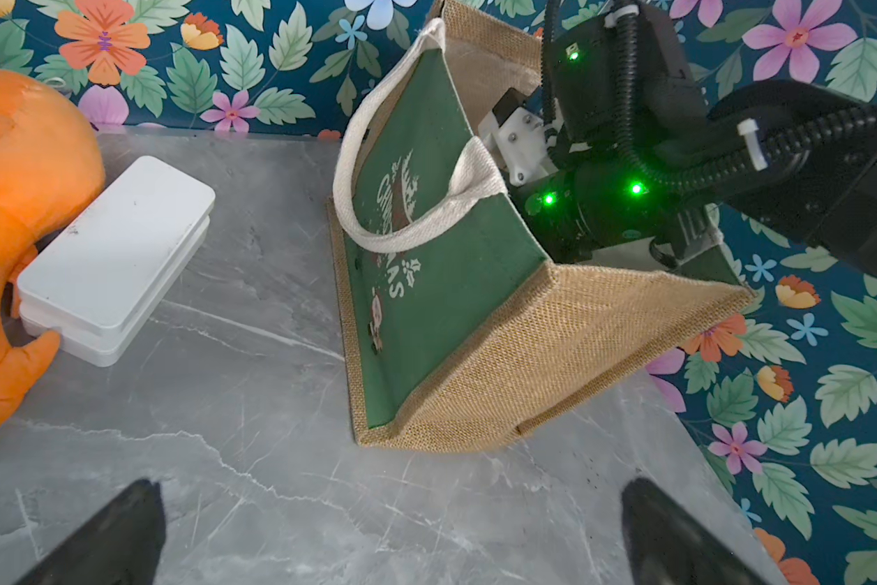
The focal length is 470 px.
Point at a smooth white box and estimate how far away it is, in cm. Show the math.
Pixel: (93, 284)
Opposite edges: (59, 331), (176, 169)
Span in the image = sqrt((176 - 59)**2 + (331 - 169)**2) = 200 px
Real span ~ 13.7 cm
Distance from the camera = focal length * real span / span in the image = 470 * 13.7 / 200 = 32.2 cm
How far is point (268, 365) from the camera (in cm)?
38.3
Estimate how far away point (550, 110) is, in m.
0.294
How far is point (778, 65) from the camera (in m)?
0.522
